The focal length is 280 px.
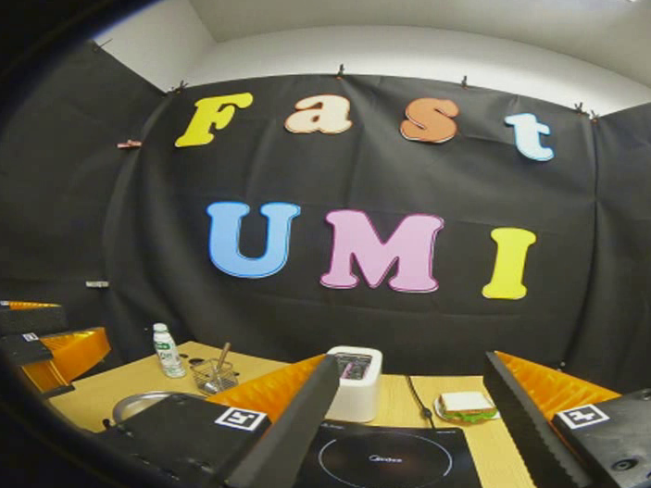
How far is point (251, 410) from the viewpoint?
0.085 metres

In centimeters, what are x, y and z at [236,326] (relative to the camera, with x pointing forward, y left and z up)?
(95.0, 34.9, -32.5)

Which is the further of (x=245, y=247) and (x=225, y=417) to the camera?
(x=245, y=247)

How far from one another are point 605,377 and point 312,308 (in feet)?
3.463

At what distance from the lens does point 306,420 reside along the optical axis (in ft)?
0.306

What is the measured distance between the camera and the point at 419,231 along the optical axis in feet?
2.622

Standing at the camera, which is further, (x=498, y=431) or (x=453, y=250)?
(x=453, y=250)

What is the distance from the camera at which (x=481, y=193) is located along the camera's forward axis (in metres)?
0.756

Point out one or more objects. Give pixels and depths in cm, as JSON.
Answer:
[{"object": "black induction cooktop", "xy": [382, 465], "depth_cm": 31.0}]

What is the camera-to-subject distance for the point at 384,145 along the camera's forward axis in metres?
0.838

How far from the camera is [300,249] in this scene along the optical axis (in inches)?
35.13

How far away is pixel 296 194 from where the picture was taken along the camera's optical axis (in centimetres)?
90.8

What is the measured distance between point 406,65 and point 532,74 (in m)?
0.545

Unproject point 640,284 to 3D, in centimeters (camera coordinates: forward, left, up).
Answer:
(40.6, -92.0, -12.5)

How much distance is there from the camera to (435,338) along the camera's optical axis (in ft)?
2.553

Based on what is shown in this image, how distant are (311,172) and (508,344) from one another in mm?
925

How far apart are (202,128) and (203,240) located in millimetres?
507

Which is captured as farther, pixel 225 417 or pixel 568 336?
pixel 568 336
